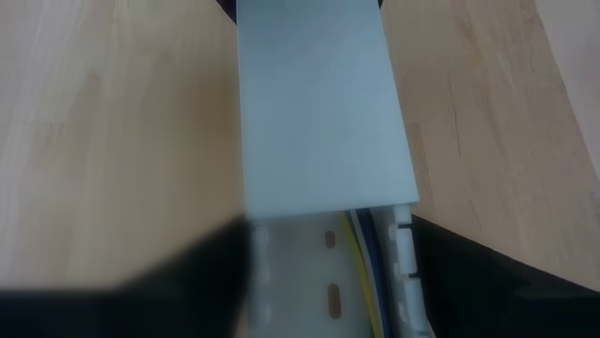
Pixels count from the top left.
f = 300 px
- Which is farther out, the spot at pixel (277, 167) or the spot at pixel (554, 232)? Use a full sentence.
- Depth comparison of the spot at pixel (277, 167) and the spot at pixel (554, 232): the farther is the spot at pixel (554, 232).
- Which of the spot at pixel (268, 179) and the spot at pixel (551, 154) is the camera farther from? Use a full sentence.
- Between the spot at pixel (268, 179) and the spot at pixel (551, 154), the object deeper in the scene is the spot at pixel (551, 154).
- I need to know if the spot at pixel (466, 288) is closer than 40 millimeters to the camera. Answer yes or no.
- No
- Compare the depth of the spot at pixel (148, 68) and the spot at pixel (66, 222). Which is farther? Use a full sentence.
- For the spot at pixel (148, 68) versus the spot at pixel (66, 222), the deeper object is the spot at pixel (148, 68).
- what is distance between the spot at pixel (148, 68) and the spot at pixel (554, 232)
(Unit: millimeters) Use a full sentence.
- The direct distance between the spot at pixel (148, 68) and the spot at pixel (554, 232) works out to 225 millimeters.
